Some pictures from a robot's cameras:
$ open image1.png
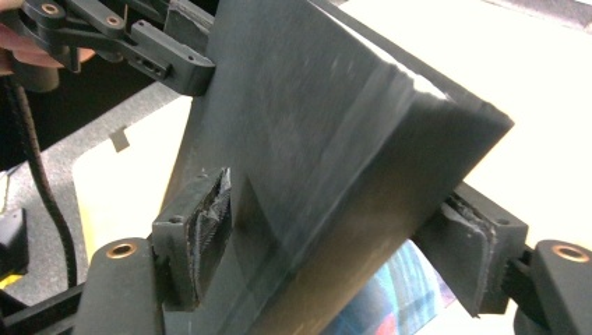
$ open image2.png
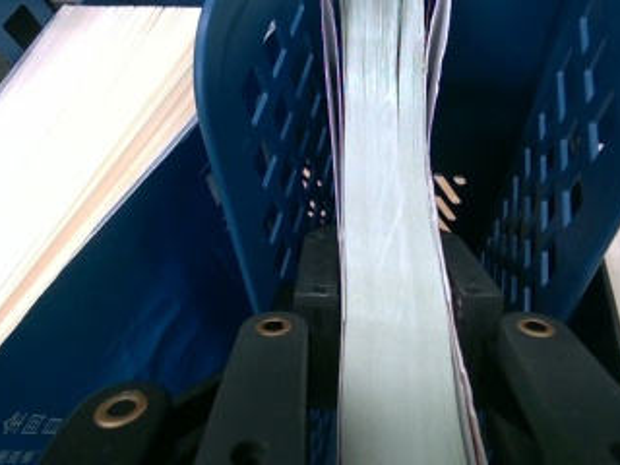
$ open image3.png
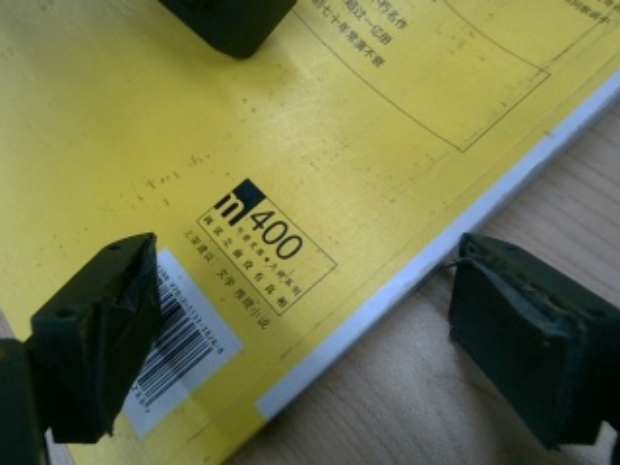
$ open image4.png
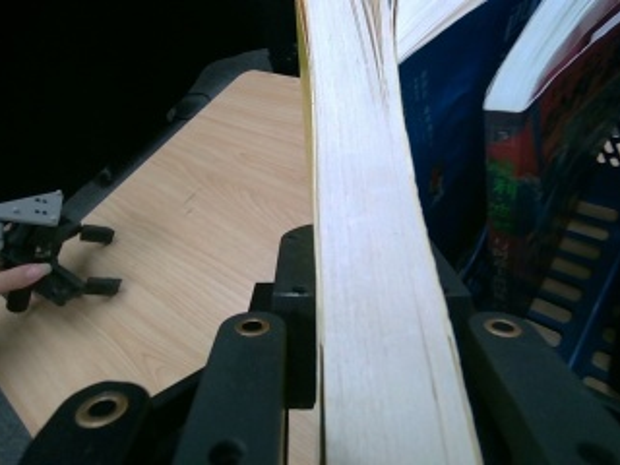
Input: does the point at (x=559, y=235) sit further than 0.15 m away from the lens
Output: yes
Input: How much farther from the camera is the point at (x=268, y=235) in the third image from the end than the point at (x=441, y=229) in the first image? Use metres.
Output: 0.053
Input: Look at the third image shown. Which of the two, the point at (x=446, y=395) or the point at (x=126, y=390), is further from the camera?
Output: point at (x=446, y=395)
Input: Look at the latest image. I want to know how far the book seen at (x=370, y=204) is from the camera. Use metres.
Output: 0.085
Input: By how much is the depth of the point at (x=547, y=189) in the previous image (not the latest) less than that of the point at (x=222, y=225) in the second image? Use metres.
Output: 0.032
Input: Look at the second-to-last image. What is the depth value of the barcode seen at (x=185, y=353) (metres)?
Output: 0.089
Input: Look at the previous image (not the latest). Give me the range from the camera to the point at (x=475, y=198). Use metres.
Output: 0.096
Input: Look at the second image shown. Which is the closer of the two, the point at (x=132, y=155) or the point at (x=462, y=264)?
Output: point at (x=462, y=264)
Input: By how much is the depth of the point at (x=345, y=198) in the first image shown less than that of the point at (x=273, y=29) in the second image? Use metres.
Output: 0.054
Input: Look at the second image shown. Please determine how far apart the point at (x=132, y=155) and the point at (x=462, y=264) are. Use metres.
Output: 0.083
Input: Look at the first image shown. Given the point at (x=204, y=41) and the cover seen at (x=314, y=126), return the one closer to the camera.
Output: cover seen at (x=314, y=126)
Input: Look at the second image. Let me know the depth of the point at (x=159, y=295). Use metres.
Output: 0.135
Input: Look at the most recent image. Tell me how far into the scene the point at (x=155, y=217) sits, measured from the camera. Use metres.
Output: 0.590
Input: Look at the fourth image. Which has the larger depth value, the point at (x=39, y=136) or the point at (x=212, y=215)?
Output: point at (x=39, y=136)
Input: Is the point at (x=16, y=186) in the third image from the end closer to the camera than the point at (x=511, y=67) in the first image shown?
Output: yes
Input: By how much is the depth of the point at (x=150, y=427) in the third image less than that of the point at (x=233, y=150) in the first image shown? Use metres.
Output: 0.038
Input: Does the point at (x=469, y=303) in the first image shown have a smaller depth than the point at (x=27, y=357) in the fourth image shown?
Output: yes
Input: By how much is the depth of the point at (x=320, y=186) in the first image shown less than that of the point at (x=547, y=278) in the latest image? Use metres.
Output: 0.310
